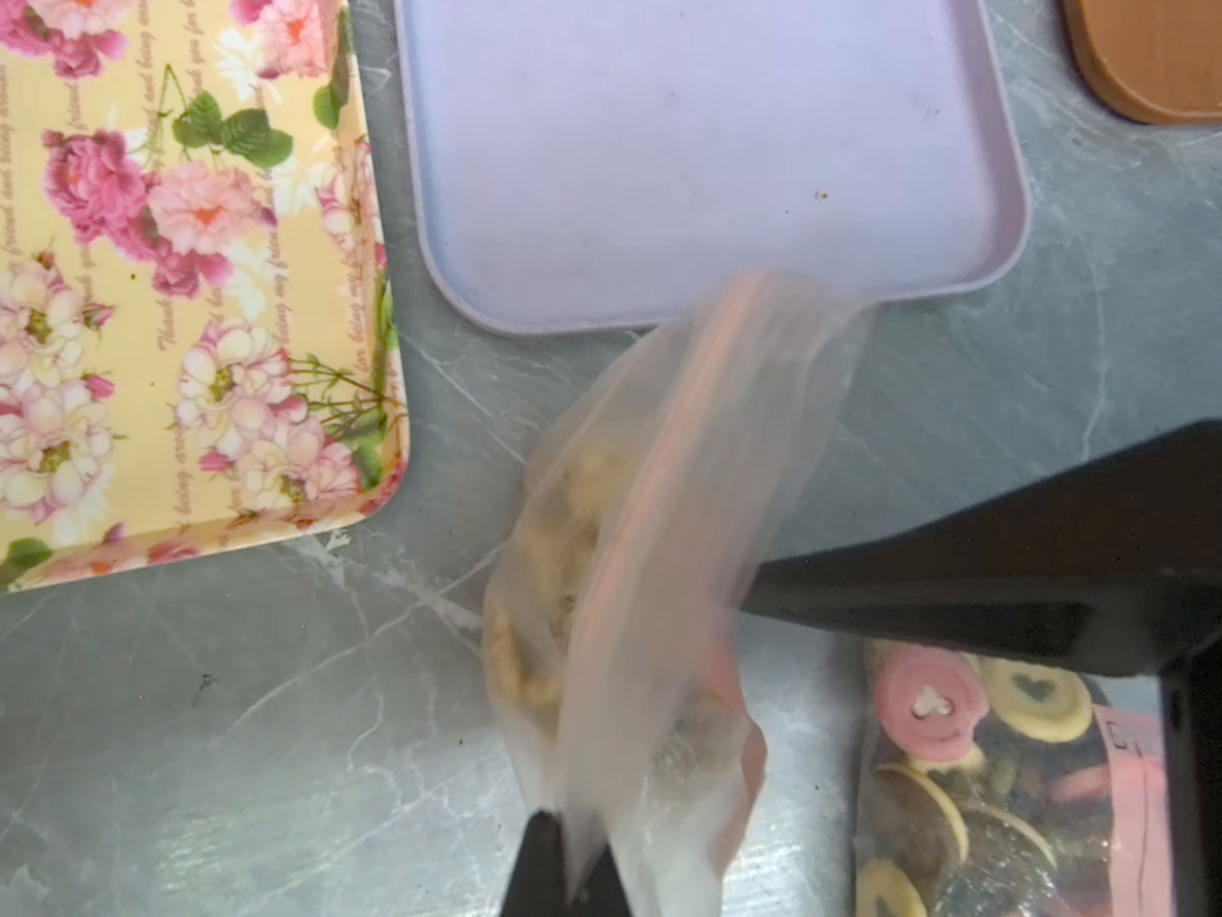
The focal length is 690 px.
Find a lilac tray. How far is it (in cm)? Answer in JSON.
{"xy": [695, 44], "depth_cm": 25.8}
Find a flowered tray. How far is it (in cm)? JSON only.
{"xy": [3, 345], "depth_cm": 20.9}
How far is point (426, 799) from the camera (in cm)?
20.9
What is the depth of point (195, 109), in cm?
22.8
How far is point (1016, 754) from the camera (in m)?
0.203
